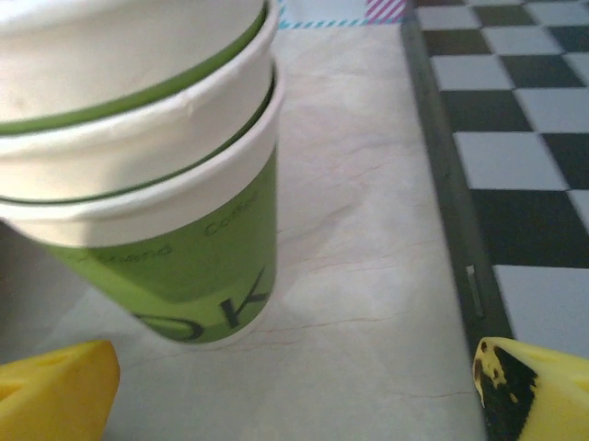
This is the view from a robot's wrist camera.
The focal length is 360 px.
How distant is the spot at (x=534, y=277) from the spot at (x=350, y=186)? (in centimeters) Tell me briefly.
11.3 centimeters
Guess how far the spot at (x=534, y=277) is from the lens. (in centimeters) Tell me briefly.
Close to 13.0 centimeters.
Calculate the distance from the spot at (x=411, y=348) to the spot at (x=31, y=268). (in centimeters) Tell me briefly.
It's about 20.1 centimeters.
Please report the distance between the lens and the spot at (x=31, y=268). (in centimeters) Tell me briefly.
I'd estimate 19.7 centimeters.
